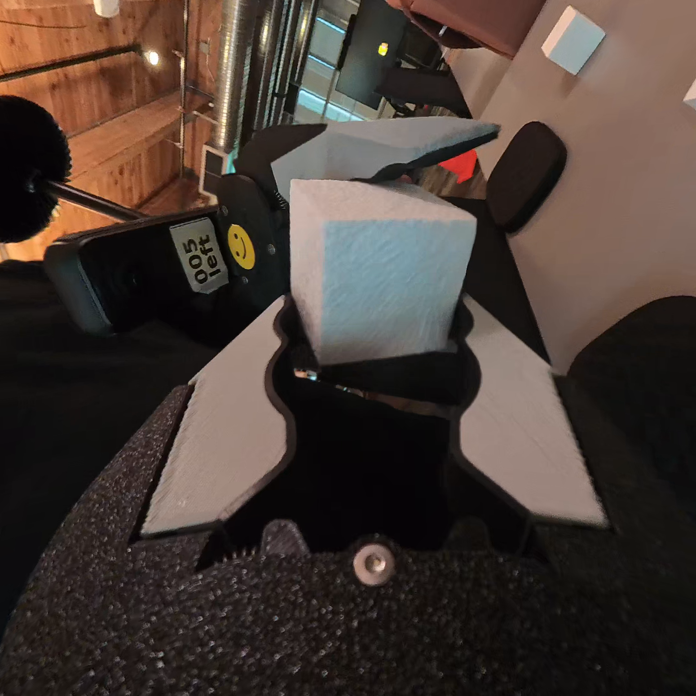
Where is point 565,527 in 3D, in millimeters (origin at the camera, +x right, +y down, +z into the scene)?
(37, 30, 59)

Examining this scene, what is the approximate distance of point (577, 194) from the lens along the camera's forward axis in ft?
1.23

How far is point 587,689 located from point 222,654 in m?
0.04

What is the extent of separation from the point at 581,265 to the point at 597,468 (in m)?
0.34

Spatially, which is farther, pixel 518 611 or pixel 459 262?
pixel 459 262

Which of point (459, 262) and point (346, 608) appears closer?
point (346, 608)

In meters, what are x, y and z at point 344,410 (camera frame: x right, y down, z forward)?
(0.000, 0.055, 0.336)

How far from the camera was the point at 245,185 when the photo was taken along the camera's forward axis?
0.18 meters

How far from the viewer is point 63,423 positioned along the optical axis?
26.5cm

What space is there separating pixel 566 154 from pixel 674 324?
0.31 m

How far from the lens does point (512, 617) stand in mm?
46

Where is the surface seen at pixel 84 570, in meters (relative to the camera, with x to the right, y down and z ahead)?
(-0.039, 0.033, 0.059)

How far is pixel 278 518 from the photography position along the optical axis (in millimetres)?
79

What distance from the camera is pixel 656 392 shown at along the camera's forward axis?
0.707ft

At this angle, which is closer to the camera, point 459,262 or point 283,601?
point 283,601

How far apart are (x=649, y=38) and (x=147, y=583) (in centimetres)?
57.1

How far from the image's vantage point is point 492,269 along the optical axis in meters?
0.45

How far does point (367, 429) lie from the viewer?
32.5cm

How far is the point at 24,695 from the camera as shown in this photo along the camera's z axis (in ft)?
0.16

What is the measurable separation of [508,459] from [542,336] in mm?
349
